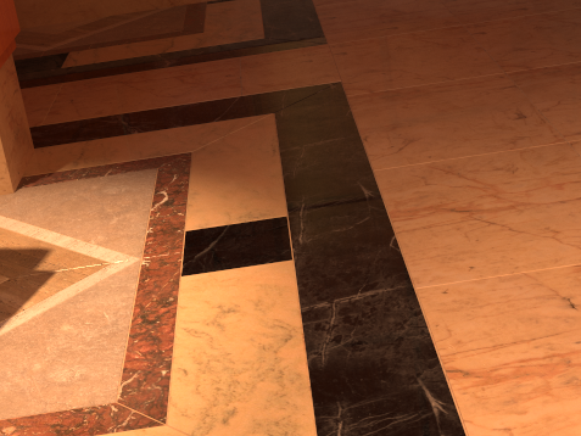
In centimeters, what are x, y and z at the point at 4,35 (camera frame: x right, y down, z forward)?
(-78, -50, 291)

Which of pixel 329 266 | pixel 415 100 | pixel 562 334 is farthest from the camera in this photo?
pixel 415 100

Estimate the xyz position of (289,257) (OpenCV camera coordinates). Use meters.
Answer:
(0.00, 0.08, 2.34)

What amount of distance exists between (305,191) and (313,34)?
1576 millimetres

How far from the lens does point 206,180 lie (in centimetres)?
283

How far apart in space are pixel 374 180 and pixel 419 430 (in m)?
1.05

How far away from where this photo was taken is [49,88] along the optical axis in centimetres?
391

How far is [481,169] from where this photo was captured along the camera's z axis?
2644mm

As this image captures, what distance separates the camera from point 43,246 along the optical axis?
102 inches

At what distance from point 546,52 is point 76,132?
1.53 m

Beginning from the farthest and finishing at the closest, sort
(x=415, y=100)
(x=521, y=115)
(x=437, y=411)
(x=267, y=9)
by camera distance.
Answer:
(x=267, y=9) → (x=415, y=100) → (x=521, y=115) → (x=437, y=411)

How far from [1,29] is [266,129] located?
794mm

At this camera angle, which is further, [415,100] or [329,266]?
[415,100]

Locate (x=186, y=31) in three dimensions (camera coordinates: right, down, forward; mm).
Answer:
(-432, -780, 4463)

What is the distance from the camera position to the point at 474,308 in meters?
2.03

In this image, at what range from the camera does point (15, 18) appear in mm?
3066

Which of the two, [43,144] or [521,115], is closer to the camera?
[521,115]

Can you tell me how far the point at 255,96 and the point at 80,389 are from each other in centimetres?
168

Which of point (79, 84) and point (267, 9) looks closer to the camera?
point (79, 84)

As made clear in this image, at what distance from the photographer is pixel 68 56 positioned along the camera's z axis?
4330mm

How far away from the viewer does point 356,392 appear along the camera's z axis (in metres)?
1.83

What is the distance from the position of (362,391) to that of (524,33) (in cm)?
222

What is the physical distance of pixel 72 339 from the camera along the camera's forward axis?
7.02 feet
